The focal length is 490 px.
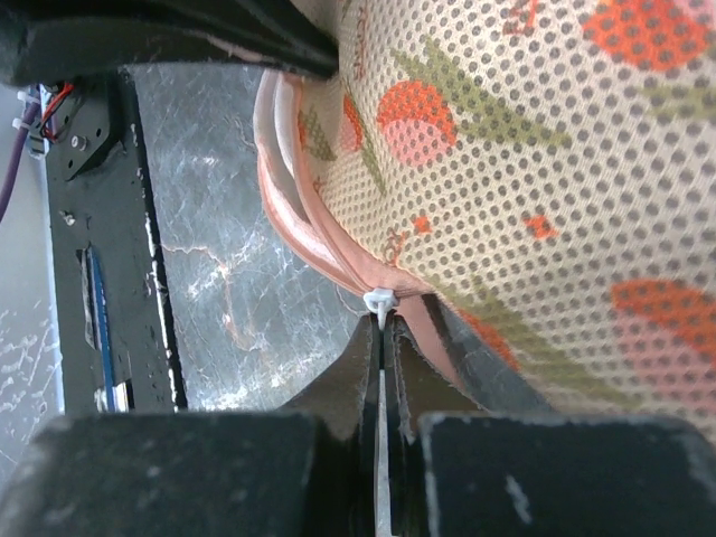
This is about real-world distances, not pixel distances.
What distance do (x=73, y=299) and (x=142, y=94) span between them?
0.479 feet

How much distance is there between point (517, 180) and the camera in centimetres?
11.2

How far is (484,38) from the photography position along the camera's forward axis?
115mm

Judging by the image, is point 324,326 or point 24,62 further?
point 324,326

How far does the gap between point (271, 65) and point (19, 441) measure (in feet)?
1.130

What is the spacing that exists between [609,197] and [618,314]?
0.083 ft

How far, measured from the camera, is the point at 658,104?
0.309ft

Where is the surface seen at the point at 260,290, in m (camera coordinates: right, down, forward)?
(-0.046, 0.010, 0.235)

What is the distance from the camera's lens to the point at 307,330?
8.38 inches

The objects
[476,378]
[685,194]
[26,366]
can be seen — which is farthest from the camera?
[26,366]

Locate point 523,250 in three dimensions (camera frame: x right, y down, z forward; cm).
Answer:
(3.9, -0.4, 11.2)

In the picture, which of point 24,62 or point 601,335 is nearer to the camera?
point 601,335

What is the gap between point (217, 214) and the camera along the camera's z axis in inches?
10.33

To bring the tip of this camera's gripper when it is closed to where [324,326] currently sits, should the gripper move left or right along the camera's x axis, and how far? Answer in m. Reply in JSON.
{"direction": "left", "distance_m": 0.022}

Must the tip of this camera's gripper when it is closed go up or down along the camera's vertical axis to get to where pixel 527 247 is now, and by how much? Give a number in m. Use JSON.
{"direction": "up", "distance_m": 0.022}

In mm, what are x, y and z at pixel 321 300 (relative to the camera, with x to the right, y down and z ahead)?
(-15, 14, 210)

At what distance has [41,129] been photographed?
0.399 m

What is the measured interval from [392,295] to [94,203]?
29.3cm

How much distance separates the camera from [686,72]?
3.57 inches

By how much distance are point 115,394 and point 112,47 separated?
223 mm

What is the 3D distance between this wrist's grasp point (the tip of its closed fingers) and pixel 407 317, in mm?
33

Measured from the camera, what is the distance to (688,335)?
0.301 ft

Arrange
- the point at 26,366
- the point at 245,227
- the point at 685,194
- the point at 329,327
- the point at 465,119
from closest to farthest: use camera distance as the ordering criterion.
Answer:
1. the point at 685,194
2. the point at 465,119
3. the point at 329,327
4. the point at 245,227
5. the point at 26,366

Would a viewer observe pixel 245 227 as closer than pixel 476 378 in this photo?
No

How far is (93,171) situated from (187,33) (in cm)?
23.2

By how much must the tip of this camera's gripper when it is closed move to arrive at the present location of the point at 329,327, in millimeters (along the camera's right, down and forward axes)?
(-20, 8, 56)

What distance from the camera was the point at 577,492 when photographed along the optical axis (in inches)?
1.18
